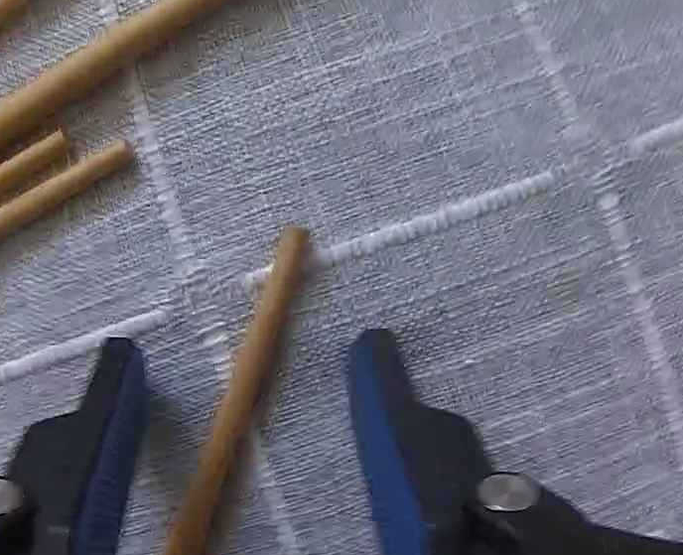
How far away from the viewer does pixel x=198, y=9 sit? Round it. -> 12 cm.
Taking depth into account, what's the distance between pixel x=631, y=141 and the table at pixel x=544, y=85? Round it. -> 2 cm.
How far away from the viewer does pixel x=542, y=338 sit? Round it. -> 12 cm.
